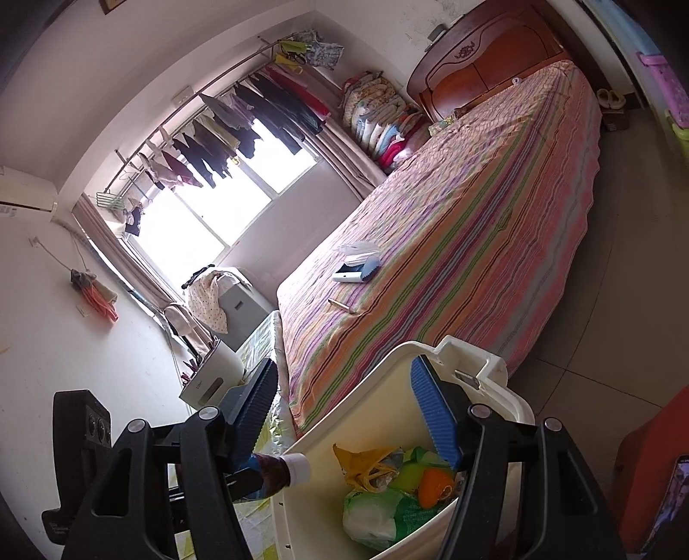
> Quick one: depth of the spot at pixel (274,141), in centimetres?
264.3 centimetres
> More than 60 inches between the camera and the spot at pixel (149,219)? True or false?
True
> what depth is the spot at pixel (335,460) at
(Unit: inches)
9.6 inches
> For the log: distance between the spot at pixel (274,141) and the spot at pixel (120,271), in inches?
85.6 inches
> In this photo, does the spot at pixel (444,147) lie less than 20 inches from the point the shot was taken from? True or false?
False
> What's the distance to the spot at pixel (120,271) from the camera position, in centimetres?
145.7 centimetres
